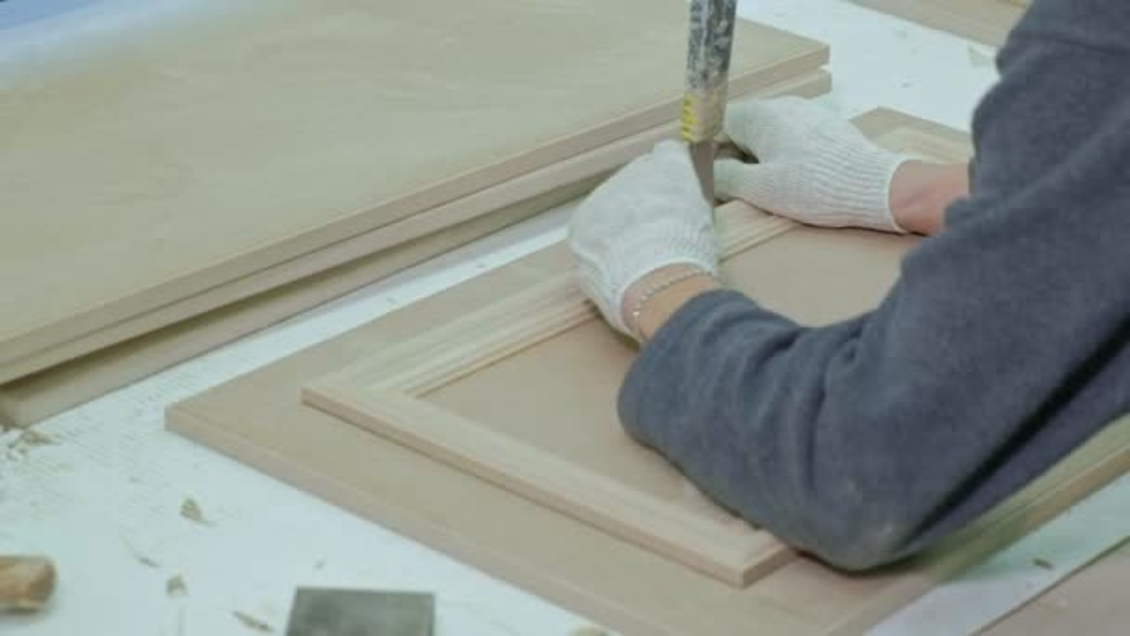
Relative to the camera, the wooden molding strip @ (x=523, y=463) sits at a depth of 6.0 feet.
The white work glove @ (x=642, y=227) lies at roughly 6.4 feet from the camera.
The camera sees point (x=259, y=380) at a depth of 6.4 feet.
The distance between the lens and point (x=116, y=248) is 6.6 feet.
The camera is separated from point (x=262, y=406) by 6.3 feet.
Point (x=337, y=530) sits 5.9 feet from the camera.
